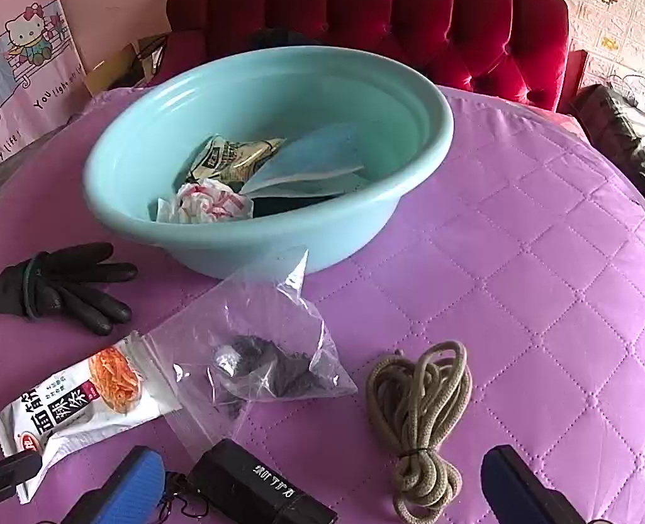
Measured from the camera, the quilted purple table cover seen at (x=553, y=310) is 0.242 m away.
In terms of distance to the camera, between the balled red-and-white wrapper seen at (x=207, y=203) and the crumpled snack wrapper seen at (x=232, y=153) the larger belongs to the crumpled snack wrapper.
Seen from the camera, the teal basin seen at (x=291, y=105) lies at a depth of 0.371 m.
